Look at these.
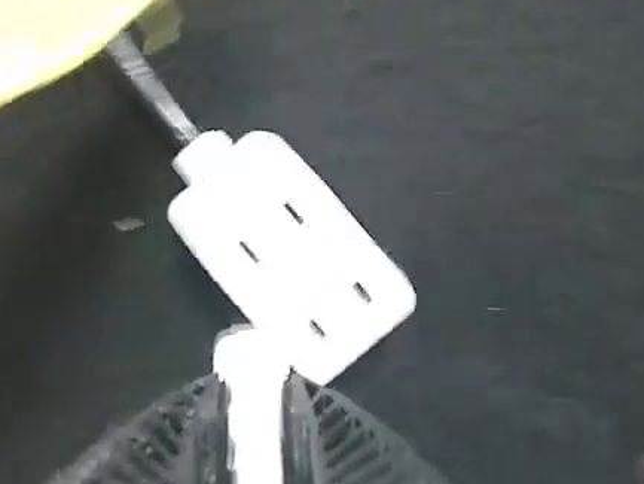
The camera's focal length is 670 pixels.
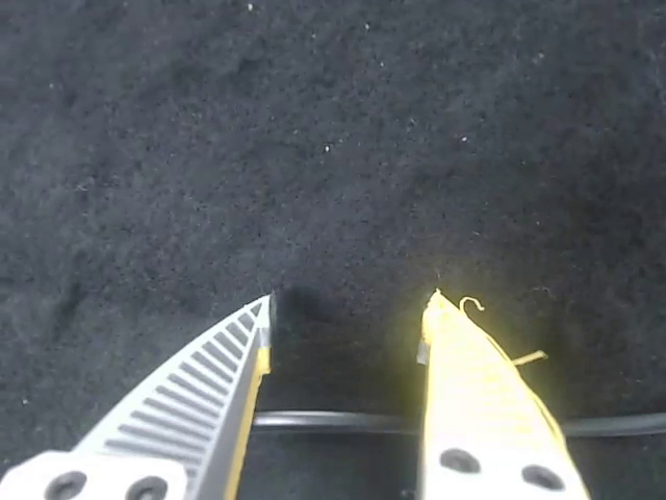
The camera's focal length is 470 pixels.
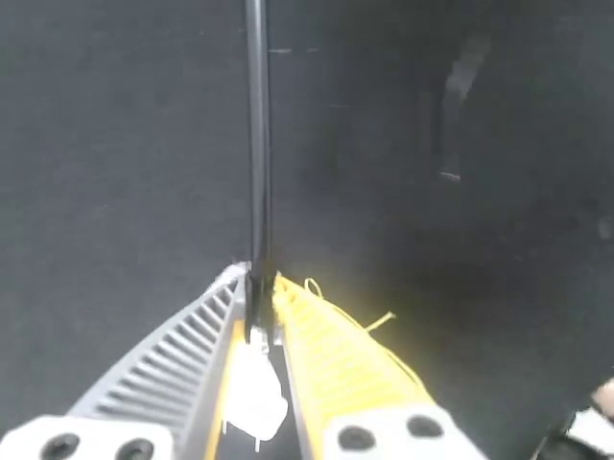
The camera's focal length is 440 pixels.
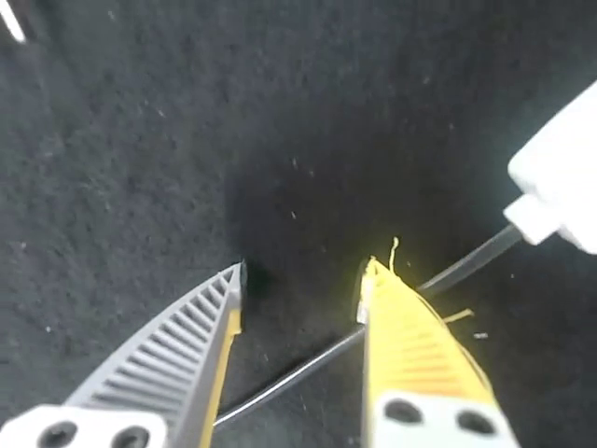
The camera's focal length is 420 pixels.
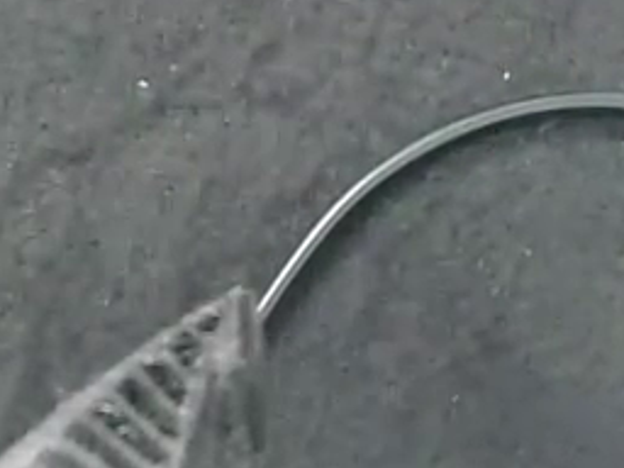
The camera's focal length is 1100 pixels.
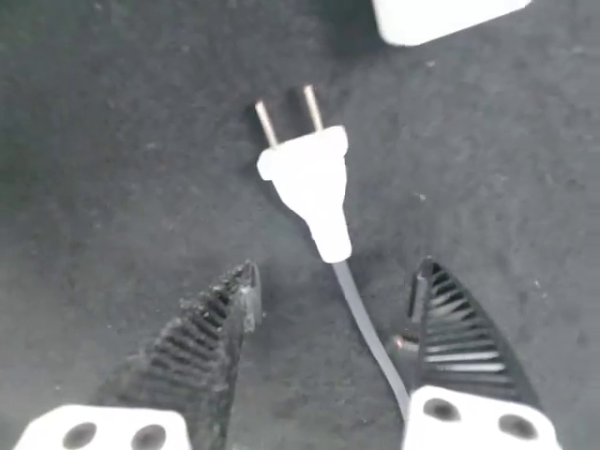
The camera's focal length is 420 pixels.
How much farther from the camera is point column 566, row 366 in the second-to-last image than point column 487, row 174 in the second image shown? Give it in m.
0.052 meters
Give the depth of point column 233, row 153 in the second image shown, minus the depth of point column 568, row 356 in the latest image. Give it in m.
-0.042 meters
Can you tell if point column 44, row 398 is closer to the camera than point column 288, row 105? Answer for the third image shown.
no
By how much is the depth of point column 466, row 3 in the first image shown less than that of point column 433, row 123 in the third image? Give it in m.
0.047 meters
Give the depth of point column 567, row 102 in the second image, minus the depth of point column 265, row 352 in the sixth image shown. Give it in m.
-0.040 meters
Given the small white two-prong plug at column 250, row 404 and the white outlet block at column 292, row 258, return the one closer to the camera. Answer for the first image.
the small white two-prong plug
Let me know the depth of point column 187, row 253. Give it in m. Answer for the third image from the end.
~0.134 meters
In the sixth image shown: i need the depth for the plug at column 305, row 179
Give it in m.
~0.111 meters
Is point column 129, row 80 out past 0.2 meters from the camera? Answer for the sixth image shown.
no
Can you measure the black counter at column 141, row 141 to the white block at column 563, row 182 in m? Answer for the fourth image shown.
~0.114 meters
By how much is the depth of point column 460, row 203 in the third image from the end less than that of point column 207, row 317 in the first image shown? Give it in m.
0.025 meters
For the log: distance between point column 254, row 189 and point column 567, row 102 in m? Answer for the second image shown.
~0.080 meters
